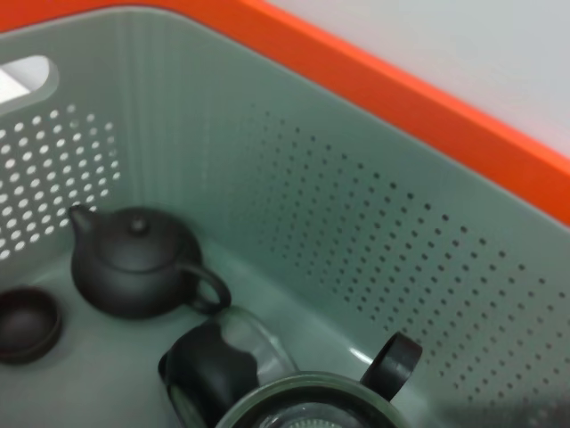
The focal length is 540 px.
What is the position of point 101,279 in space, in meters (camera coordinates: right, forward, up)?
(-0.114, 0.328, -0.038)

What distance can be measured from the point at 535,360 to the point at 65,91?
0.290 metres

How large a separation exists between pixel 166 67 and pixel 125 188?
103 millimetres

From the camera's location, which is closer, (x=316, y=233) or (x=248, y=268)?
(x=316, y=233)

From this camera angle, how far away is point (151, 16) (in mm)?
295

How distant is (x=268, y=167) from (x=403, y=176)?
89 mm

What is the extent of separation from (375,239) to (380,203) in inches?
1.01

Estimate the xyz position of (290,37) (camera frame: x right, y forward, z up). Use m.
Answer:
(0.000, 0.266, 0.087)

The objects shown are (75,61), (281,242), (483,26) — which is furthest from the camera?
(281,242)

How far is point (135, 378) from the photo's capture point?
0.329 meters

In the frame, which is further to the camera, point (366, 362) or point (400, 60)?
point (366, 362)

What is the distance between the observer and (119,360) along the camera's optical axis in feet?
1.101

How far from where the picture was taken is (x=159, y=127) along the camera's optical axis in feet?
1.134

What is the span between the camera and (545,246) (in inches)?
9.51

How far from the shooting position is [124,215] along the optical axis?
345mm

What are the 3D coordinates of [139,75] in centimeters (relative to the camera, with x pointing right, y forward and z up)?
(-8.9, 31.9, 8.2)

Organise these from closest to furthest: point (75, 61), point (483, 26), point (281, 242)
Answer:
point (483, 26) < point (75, 61) < point (281, 242)

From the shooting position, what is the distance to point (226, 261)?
399 millimetres

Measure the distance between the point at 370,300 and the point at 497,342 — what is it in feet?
0.251

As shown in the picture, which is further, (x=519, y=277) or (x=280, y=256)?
(x=280, y=256)

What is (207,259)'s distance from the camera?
15.66 inches

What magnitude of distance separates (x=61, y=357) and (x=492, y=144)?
0.894ft

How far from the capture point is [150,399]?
0.322m
